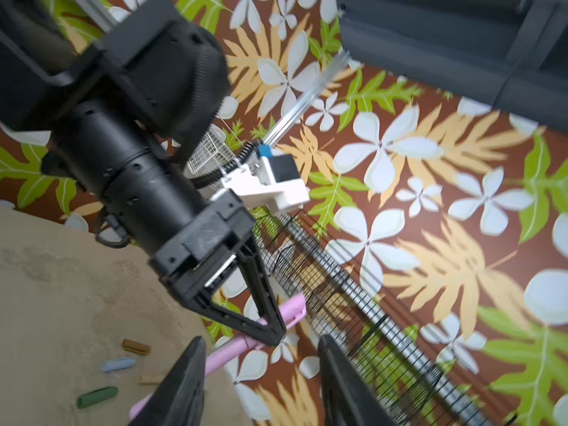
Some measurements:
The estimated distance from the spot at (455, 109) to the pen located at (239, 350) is 31.0 in.
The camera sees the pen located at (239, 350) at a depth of 6.7 in.
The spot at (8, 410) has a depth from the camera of 10.1 in.
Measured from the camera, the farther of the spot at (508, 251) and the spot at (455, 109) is the spot at (455, 109).
